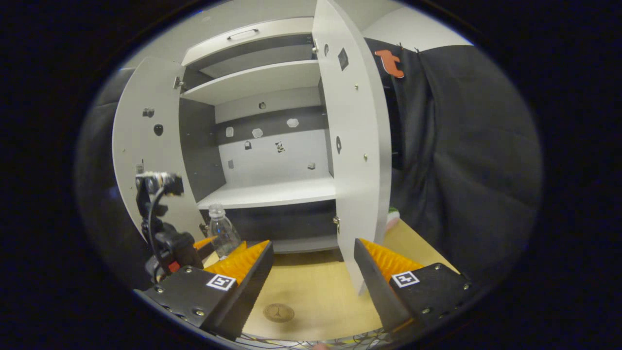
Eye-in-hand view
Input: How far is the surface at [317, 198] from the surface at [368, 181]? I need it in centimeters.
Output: About 25.9 centimeters.
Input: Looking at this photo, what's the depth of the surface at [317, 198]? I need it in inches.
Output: Roughly 17.0 inches.
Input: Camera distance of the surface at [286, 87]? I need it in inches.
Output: Close to 22.3 inches.
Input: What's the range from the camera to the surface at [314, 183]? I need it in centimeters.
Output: Its depth is about 54.6 centimeters.
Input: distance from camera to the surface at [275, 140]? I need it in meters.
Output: Roughly 0.650 meters from the viewpoint.
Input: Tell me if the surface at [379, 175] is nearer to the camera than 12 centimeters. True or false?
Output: False
